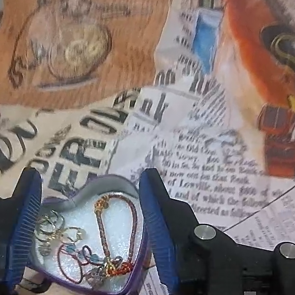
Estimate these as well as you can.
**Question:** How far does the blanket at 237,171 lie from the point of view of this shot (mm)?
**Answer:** Somewhere near 265 mm.

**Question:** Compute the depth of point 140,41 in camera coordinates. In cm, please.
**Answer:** Point 140,41 sits about 47 cm away.

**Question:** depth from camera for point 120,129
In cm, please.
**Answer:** It's roughly 31 cm from the lens.

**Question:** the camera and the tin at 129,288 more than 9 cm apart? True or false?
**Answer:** true

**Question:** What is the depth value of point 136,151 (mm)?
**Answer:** About 281 mm.

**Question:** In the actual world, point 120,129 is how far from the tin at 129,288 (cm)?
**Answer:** About 18 cm.

